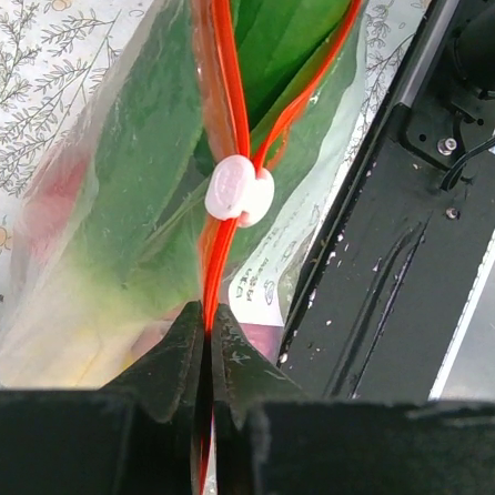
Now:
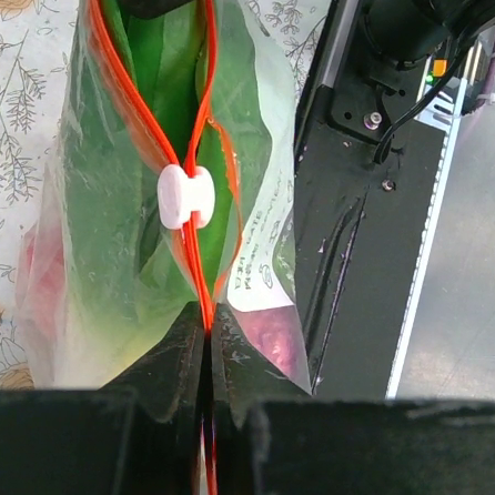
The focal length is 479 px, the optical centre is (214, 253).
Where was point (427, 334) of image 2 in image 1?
[469, 368]
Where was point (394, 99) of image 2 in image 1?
[472, 127]
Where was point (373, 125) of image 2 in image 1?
[446, 151]
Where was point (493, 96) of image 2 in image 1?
out of view
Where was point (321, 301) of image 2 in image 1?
[368, 319]
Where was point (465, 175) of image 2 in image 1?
out of view
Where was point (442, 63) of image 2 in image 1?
out of view
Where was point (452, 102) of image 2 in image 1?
out of view
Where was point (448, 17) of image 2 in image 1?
out of view
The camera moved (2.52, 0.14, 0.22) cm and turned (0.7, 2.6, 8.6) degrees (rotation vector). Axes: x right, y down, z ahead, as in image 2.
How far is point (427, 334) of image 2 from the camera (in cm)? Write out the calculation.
Match in image 1: (469, 368)
Lens distortion: small
With the camera's turn undone = (469, 368) rotated by (-0.7, -2.6, -8.6) degrees = (457, 334)
Disparity in x = 457 - 427 = 30 px
Pixels from centre = 457 - 214 = 243 px
Depth = (focal length * move right - pixels from centre * move ahead) / disparity = (479 * 2.52 - 243 * 0.22) / 30 = (1207.08 - 53.46) / 30 = 1153.62 / 30 = 38.5 cm
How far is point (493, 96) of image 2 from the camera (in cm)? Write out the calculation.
Match in image 1: out of view, so can't triangulate
Depth by eye: about 41.6 cm
